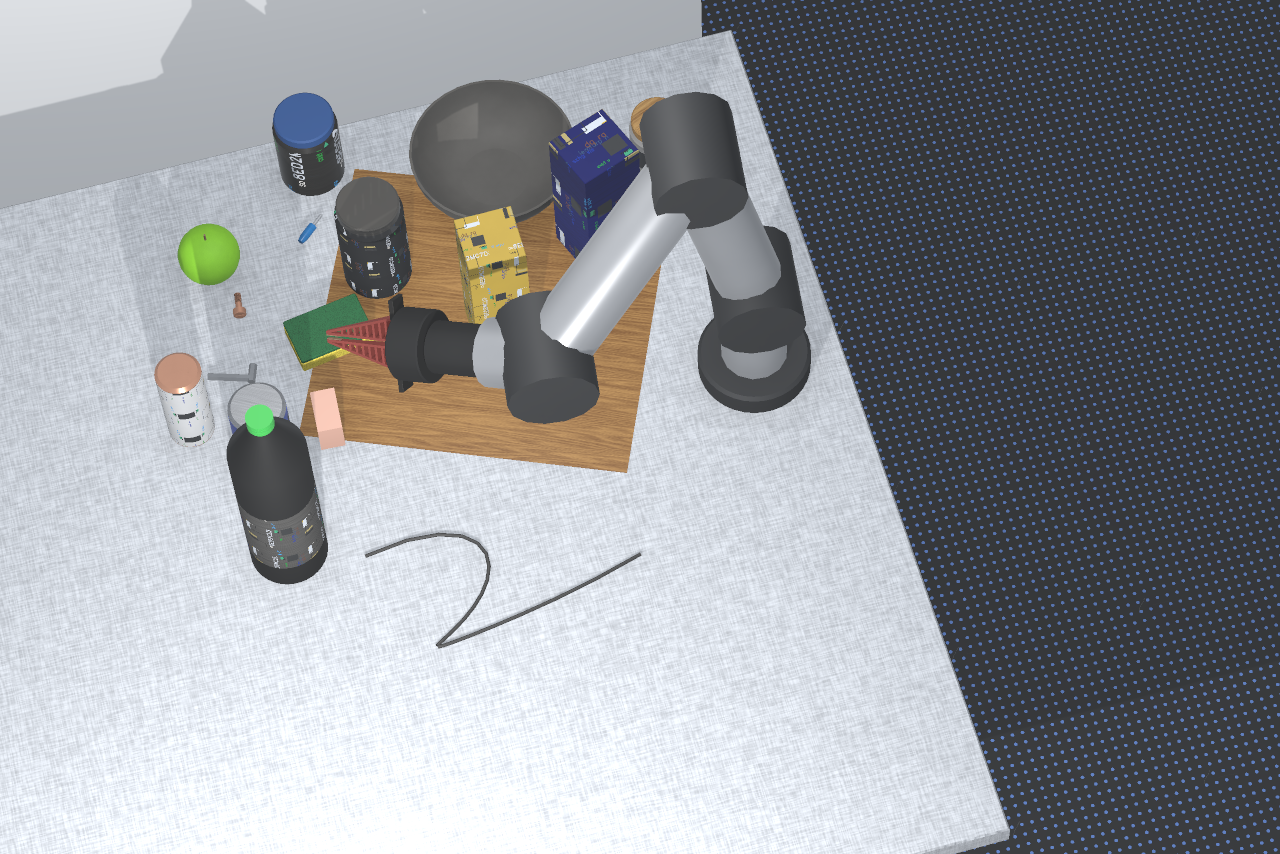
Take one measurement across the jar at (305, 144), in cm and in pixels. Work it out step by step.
Actual size: about 7.4 cm
Endpoints: (276, 149), (339, 139)
Size in pixels = sqrt((339 - 276)^2 + (149 - 139)^2) = 64 px
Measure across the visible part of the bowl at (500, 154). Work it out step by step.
Actual size: about 16.7 cm
Endpoints: (413, 132), (550, 167)
Size in pixels = sqrt((550 - 413)^2 + (167 - 132)^2) = 141 px
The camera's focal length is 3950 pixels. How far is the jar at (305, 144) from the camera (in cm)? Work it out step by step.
Depth = focal length * actual size / size in pixels = 3950 * 7.4 / 64 = 456.7 cm
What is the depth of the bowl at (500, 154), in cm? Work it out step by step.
Depth = focal length * actual size / size in pixels = 3950 * 16.7 / 141 = 467.8 cm
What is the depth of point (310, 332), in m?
4.560
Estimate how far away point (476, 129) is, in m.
4.701
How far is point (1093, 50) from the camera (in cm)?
584.5
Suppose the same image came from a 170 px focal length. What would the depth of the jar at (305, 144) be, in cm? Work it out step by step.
Depth = focal length * actual size / size in pixels = 170 * 7.4 / 64 = 19.7 cm
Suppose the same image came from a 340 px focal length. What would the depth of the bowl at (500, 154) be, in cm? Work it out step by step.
Depth = focal length * actual size / size in pixels = 340 * 16.7 / 141 = 40.3 cm
